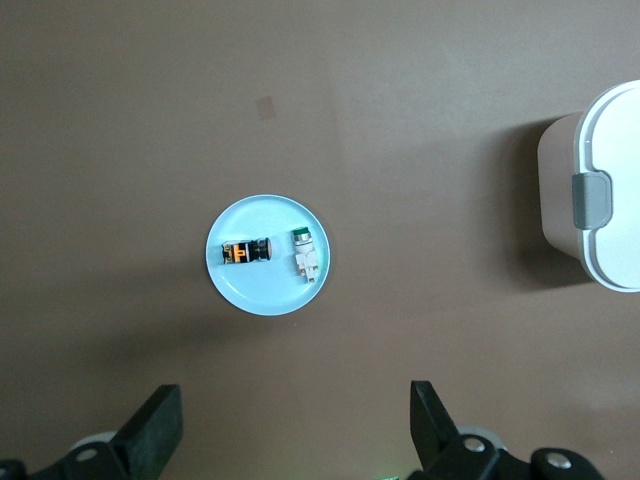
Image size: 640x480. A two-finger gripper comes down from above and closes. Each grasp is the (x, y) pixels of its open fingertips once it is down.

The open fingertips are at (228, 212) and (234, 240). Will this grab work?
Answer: No

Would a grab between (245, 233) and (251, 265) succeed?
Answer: Yes

